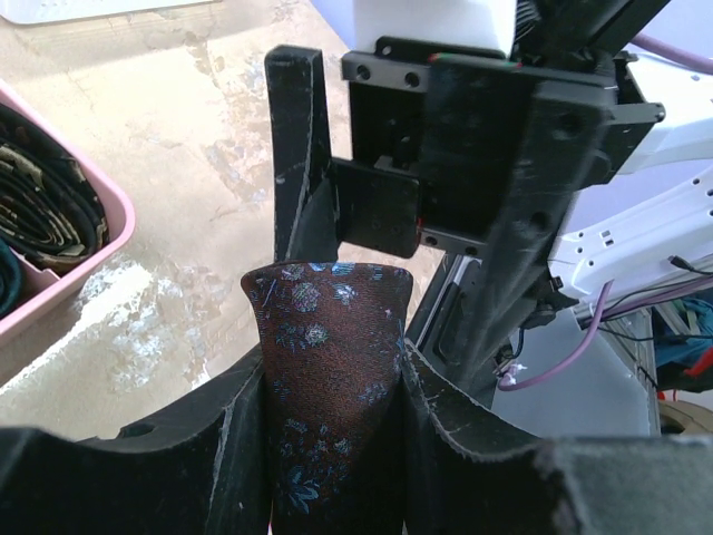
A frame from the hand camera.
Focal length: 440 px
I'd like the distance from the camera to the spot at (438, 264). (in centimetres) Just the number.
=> 61.5
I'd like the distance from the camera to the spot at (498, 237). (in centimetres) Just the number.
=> 15.0
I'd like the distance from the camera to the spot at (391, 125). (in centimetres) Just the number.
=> 18.4
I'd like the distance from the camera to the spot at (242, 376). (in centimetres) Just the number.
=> 10.1
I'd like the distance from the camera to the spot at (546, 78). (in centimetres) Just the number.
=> 13.8
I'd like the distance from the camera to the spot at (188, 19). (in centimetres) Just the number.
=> 49.0
